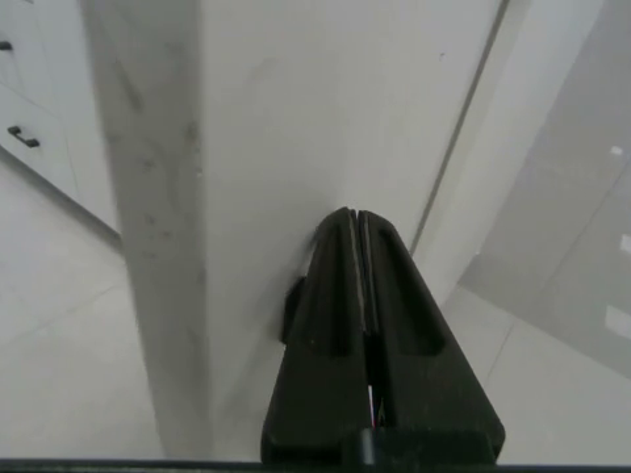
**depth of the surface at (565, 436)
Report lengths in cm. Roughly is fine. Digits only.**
83

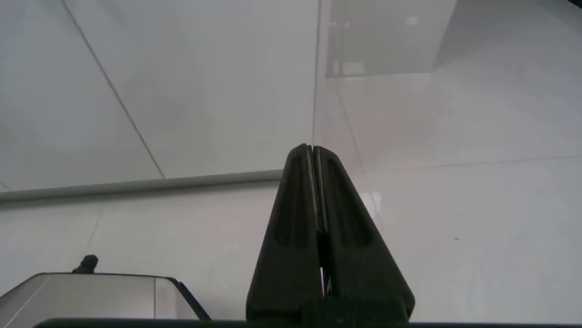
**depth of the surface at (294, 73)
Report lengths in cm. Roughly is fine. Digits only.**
54

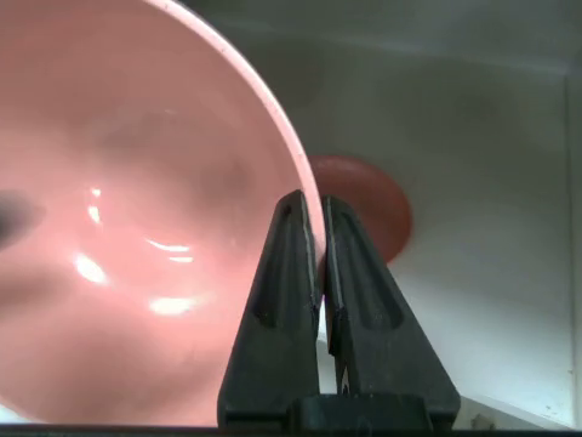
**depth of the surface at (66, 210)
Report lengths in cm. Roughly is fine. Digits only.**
18

